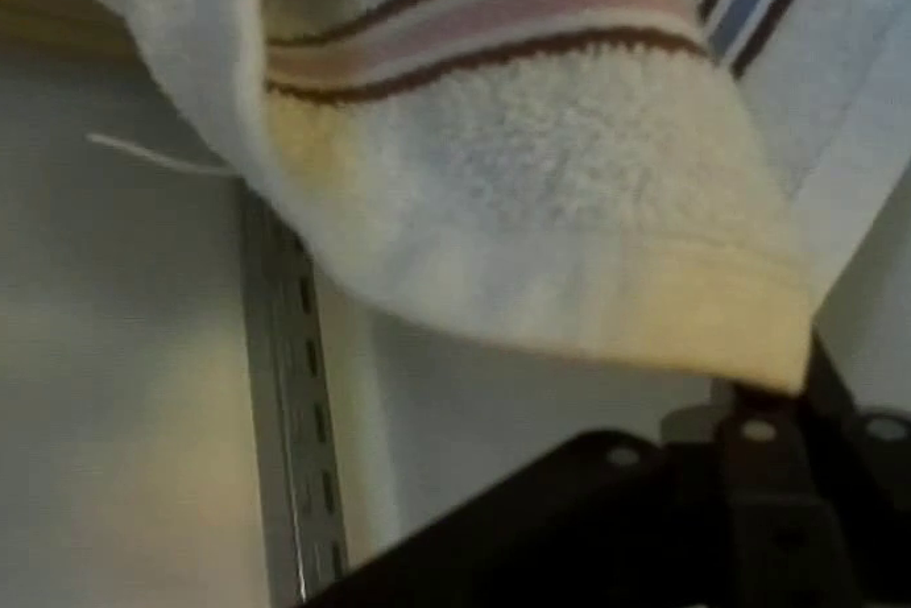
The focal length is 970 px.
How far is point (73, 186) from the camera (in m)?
0.46
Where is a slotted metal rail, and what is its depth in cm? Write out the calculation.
Position in the image: (294, 402)
Opposite edges: (252, 401), (328, 394)
Size in the image = √((328 − 252)² + (401 − 394)²) = 76 px
True size ≈ 3.7 cm
Depth = focal length × true size ÷ size in the image = 970 × 3.7 ÷ 76 = 47.2 cm
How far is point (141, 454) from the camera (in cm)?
43.6
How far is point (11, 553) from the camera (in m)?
0.39
